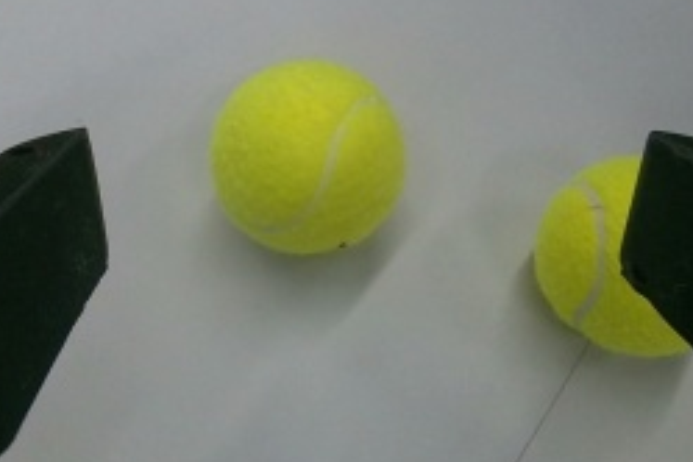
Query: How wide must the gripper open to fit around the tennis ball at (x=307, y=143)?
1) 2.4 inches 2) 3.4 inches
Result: 1) 2.4 inches
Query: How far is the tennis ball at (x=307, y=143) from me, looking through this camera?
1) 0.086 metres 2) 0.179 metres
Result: 2) 0.179 metres
